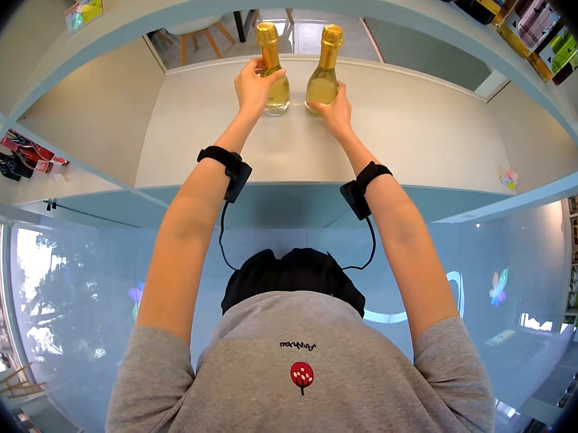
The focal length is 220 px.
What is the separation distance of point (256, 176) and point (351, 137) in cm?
21.4

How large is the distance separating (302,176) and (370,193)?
182 millimetres

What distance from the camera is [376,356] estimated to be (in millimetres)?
172

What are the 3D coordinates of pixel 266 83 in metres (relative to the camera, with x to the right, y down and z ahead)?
(-0.038, -0.231, 0.334)

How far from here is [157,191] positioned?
1.513 ft

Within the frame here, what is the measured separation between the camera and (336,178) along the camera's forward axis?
476mm

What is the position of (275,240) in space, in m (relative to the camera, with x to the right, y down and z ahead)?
(-0.082, 0.143, 1.343)

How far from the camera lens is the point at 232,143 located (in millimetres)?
306

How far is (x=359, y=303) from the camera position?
0.41 meters

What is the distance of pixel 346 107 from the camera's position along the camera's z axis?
392mm

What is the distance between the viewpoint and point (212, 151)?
288 mm

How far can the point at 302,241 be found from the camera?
4.408 ft

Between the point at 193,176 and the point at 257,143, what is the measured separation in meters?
0.24

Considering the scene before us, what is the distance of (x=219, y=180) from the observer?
0.28m

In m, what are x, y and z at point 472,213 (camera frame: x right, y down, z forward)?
(1.143, -0.018, 1.038)

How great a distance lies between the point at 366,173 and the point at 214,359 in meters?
0.31

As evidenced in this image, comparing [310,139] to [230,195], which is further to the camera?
[310,139]

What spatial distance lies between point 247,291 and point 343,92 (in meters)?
0.44

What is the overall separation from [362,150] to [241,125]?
19.9cm
